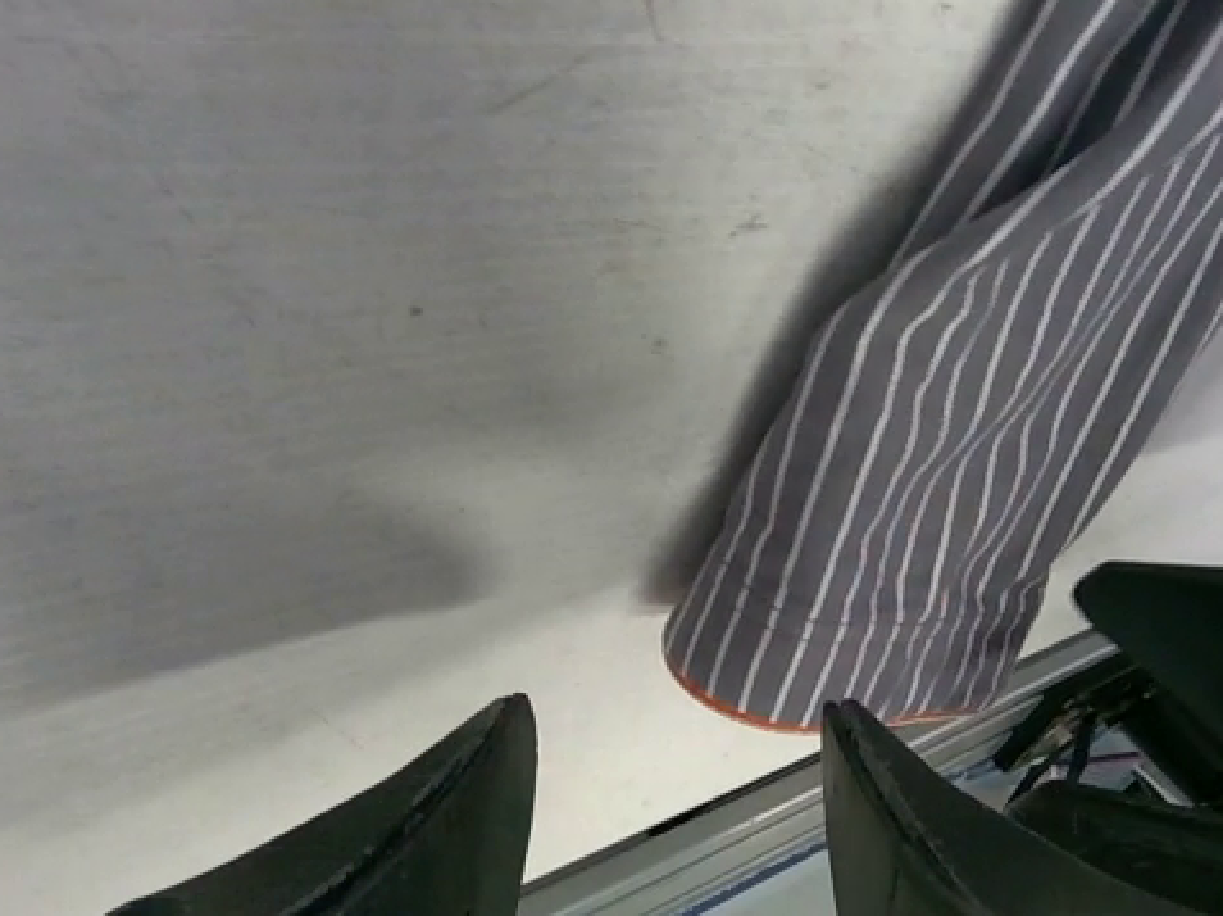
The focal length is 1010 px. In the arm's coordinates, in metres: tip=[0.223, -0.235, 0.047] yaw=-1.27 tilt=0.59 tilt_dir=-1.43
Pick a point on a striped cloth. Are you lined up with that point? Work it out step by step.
Striped cloth: pixel (1173, 124)
Where the gripper would land: (571, 555)
Offset right in the picture ≈ 0.082 m
Offset up in the picture ≈ 0.061 m
Picture right, in the arm's axes = (cos(yaw), sin(yaw)) = (cos(-1.27), sin(-1.27)) = (0.296, -0.955)
Picture up, in the arm's axes = (-sin(yaw), cos(yaw)) = (0.955, 0.296)
Move = offset right × picture right + offset up × picture up = 0.082 × (0.296, -0.955) + 0.061 × (0.955, 0.296) = (0.083, -0.060) m
New position = tip + move = (0.223, -0.235) + (0.083, -0.060) = (0.306, -0.295) m
Distance to move = √(0.083² + (-0.060)²) = 0.102 m
Lined up (within 0.02 m)? 0.102 ≥ 0.02, so no
